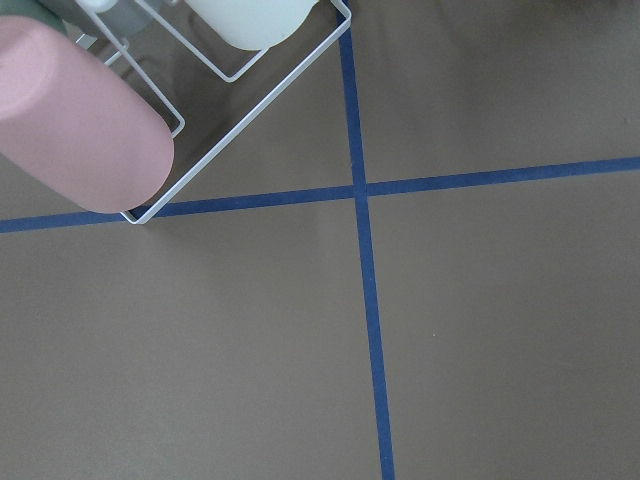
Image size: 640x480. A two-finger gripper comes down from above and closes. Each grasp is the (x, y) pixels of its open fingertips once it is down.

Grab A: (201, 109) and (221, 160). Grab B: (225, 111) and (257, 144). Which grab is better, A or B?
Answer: B

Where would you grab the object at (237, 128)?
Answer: [[222, 126], [246, 141]]

